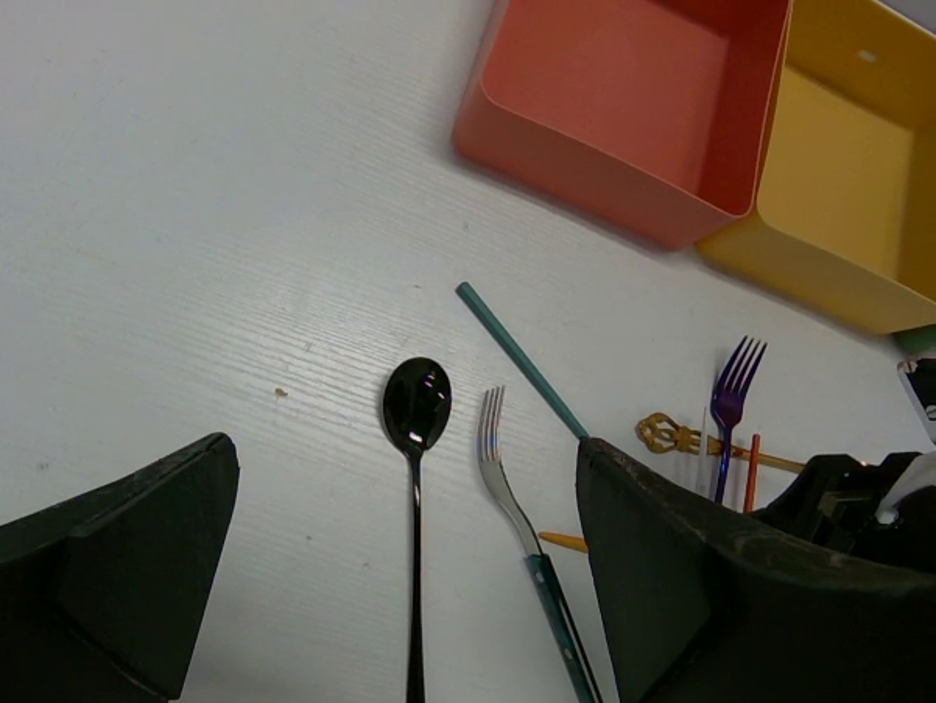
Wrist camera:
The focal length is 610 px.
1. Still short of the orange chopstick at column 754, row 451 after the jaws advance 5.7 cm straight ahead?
Yes
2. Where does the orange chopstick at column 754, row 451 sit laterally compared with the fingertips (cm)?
Right: 22 cm
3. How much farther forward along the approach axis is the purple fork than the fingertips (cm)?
~18 cm
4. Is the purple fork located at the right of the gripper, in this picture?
Yes
